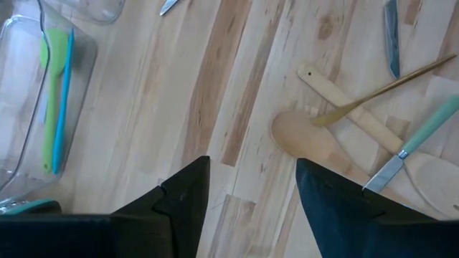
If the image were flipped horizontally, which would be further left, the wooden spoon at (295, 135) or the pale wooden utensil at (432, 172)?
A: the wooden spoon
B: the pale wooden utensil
B

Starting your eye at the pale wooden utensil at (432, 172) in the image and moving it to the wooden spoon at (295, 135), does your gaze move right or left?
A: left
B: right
A

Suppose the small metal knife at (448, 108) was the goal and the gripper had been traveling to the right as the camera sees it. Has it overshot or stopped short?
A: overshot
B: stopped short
B

